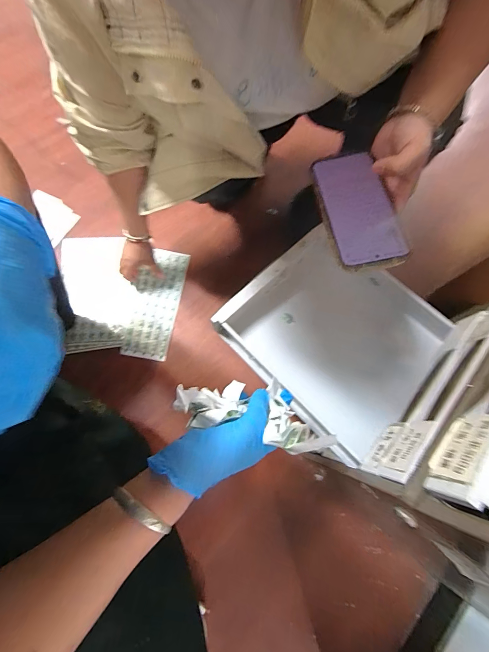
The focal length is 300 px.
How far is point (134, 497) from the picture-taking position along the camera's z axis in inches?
10.80

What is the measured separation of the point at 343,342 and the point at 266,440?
0.898 feet

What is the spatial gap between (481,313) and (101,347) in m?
0.719

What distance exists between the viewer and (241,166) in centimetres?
45.7

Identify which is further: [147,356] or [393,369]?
[147,356]

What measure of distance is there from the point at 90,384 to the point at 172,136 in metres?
0.524

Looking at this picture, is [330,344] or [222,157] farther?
[330,344]

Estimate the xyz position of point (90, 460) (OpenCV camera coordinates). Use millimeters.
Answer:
(-234, 204, 457)

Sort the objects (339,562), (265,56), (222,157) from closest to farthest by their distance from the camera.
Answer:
(265,56) → (222,157) → (339,562)

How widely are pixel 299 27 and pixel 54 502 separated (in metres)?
0.611

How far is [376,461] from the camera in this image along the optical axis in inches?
14.13

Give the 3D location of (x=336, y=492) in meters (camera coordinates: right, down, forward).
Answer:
(0.200, 0.359, 0.652)

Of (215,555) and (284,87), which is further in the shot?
(215,555)

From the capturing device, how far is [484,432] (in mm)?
233

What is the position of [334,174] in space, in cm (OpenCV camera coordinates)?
(11.1, -18.5, 36.9)

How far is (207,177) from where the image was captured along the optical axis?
18.76 inches

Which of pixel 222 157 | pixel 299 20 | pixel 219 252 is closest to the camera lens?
pixel 299 20

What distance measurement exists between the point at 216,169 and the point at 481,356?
1.422ft

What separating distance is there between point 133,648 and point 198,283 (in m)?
0.640

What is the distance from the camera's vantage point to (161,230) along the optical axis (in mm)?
805

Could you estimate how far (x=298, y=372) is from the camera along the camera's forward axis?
533 millimetres

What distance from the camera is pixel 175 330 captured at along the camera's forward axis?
2.415 feet

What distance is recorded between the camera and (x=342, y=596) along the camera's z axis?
1.905 feet
